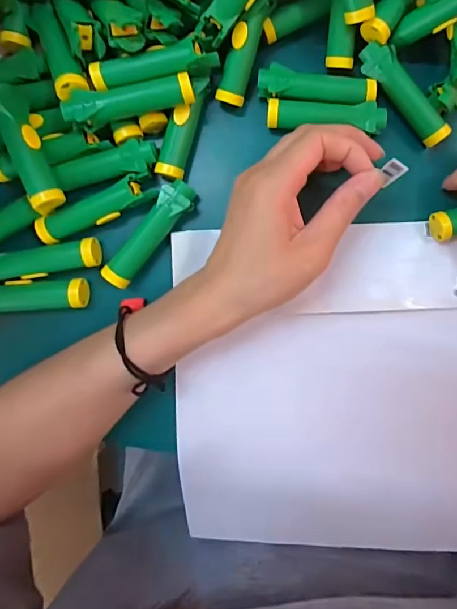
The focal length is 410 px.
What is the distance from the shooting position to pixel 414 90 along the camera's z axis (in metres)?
0.242

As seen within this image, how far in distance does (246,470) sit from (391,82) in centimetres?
30.2

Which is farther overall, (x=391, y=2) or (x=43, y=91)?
(x=43, y=91)

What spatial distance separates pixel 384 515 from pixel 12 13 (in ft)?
1.465

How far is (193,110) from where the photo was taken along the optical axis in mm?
268

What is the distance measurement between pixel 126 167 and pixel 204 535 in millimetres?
271

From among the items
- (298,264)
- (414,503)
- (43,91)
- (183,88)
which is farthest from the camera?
(414,503)

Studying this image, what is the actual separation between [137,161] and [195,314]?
11.1cm

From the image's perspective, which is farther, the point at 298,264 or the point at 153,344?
the point at 153,344

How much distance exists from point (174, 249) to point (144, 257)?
0.020 meters

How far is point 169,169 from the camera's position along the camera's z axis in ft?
0.891

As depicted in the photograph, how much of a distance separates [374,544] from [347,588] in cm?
3.4

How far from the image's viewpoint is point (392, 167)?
222 mm

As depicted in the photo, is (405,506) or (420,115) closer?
(420,115)

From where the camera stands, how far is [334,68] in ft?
0.848

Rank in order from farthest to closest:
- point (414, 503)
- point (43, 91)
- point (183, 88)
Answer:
1. point (414, 503)
2. point (43, 91)
3. point (183, 88)

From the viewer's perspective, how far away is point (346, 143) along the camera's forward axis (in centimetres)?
22.2

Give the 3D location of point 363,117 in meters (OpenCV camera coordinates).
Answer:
(0.092, -0.128, 0.252)

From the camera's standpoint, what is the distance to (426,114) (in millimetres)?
245

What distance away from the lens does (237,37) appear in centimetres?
24.4

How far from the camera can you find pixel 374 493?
330 mm

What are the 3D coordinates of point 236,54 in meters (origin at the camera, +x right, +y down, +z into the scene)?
(0.005, -0.168, 0.250)

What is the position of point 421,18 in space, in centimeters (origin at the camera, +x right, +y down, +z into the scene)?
(12.4, -18.5, 22.4)
